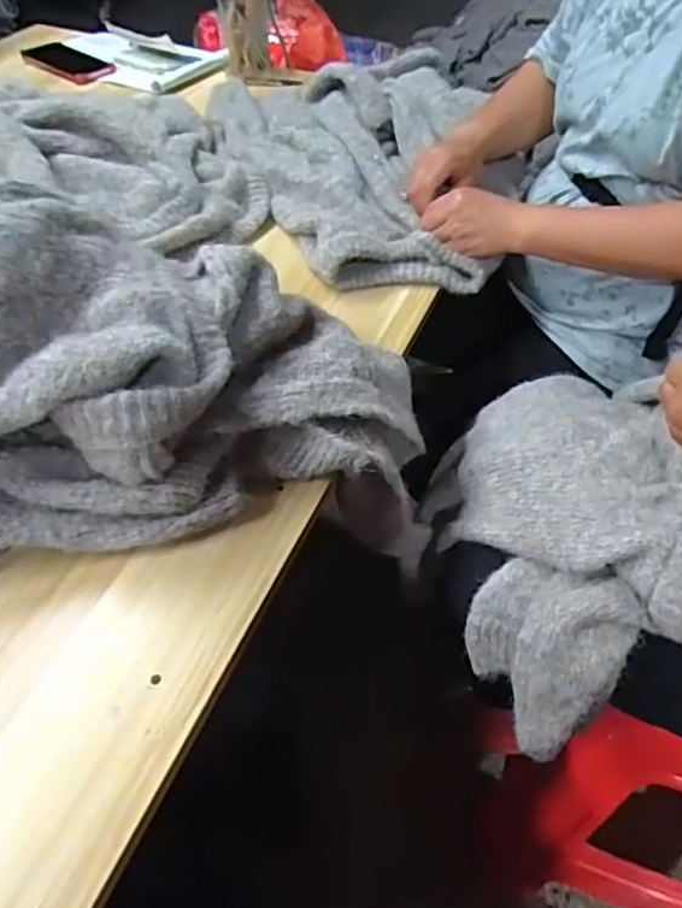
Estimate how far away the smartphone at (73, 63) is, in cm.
116.6
